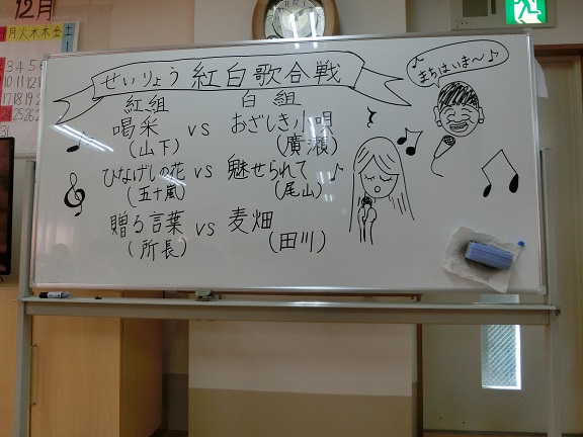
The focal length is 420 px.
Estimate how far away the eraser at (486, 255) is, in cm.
137.9
